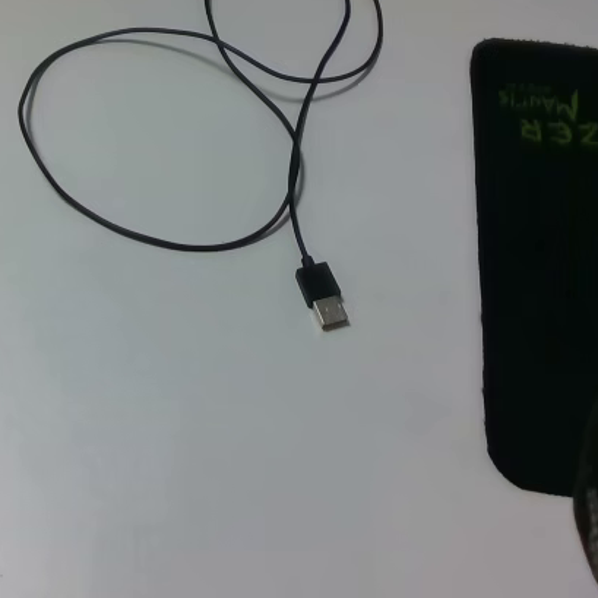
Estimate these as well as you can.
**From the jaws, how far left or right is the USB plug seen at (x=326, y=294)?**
right 2.5 in

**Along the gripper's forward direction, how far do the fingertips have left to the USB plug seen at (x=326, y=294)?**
about 9.7 in

